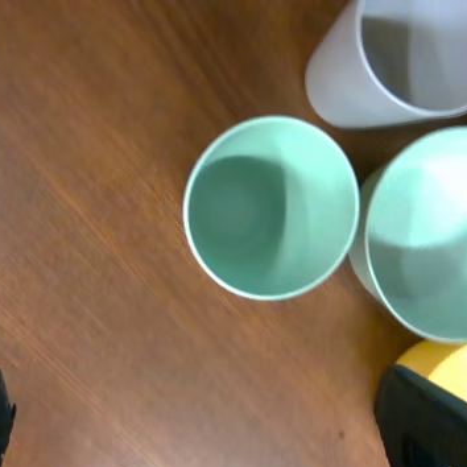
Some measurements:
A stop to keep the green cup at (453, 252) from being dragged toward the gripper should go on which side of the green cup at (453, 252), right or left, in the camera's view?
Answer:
left
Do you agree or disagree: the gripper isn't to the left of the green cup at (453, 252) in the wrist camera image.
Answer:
disagree
